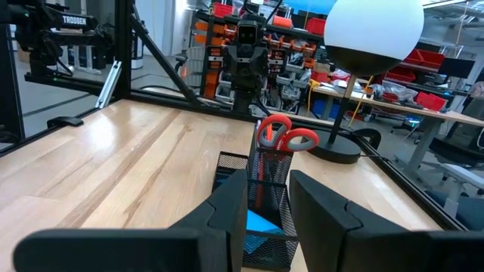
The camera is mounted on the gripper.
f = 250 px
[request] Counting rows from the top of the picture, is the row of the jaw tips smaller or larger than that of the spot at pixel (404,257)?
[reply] smaller
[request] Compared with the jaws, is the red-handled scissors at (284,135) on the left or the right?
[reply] right
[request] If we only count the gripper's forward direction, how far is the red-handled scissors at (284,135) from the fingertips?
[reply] roughly 7.6 inches
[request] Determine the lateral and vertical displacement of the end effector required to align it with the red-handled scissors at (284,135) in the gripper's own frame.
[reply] right by 1.7 inches; down by 2.0 inches
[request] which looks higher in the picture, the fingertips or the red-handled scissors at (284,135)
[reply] the red-handled scissors at (284,135)
